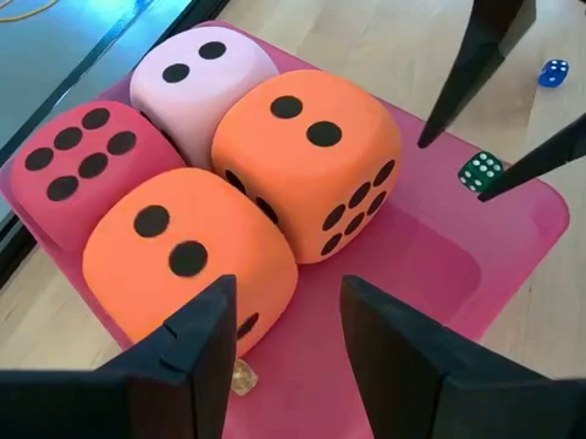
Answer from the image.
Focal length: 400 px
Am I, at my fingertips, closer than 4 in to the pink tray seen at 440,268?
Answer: no
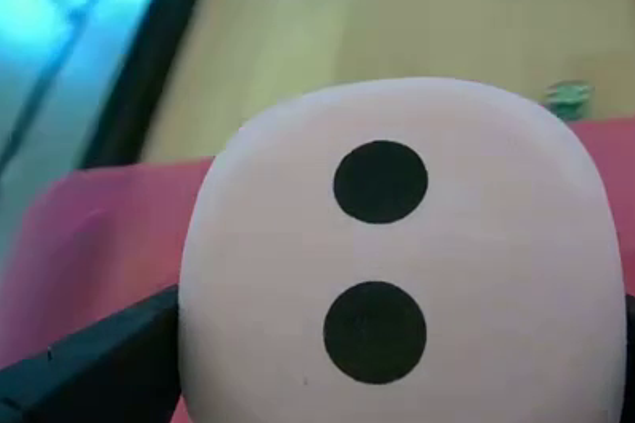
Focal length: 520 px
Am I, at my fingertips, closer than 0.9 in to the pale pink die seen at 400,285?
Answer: yes
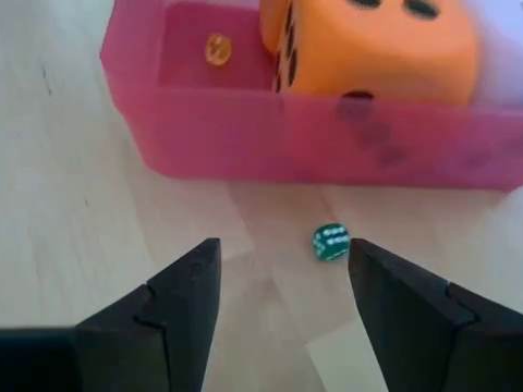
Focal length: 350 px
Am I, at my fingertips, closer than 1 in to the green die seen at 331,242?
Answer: no
